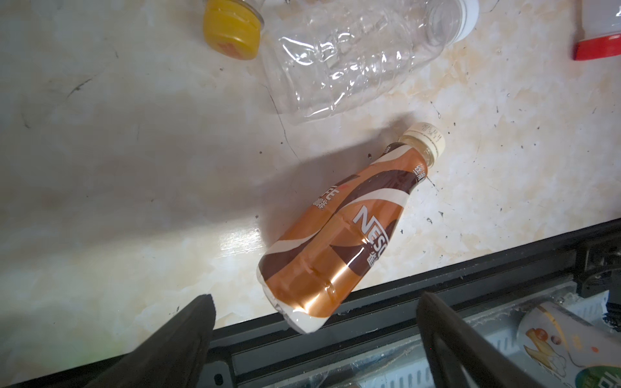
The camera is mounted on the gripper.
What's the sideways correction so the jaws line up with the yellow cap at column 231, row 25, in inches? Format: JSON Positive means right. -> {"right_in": -1.7}
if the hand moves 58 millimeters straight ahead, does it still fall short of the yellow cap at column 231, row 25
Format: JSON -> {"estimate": true}
